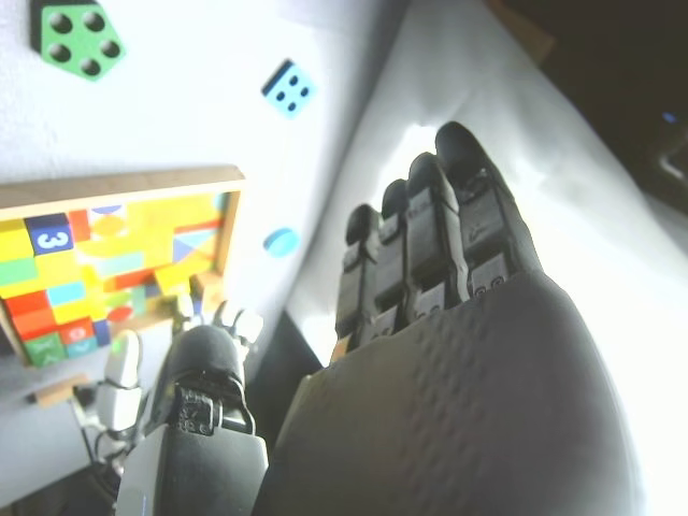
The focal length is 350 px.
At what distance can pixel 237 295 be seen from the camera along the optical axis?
57.8 centimetres

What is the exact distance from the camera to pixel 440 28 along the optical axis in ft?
1.185

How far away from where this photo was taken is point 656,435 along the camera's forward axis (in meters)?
0.352

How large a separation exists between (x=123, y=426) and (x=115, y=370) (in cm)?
4.9

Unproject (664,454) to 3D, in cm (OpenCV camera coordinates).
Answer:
(31.0, 19.2, 35.0)

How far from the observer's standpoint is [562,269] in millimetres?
379

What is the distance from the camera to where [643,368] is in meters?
0.354

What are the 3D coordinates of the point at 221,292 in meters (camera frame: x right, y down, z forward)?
(-0.167, 0.030, 0.410)

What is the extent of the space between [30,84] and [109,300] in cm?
21.9

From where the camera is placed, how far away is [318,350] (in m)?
0.706

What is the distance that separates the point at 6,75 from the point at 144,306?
0.259 meters

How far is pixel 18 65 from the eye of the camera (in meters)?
0.203

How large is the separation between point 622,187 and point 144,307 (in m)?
0.522

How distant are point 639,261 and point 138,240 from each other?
1.580ft

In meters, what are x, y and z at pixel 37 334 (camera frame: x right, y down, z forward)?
(-0.320, 0.066, 0.334)

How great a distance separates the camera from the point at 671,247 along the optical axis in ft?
1.065

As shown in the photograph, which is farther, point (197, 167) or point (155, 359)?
point (155, 359)

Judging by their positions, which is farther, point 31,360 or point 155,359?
point 155,359

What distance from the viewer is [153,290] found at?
391 millimetres

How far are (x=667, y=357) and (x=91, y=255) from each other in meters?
0.553

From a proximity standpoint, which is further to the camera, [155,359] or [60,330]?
[155,359]
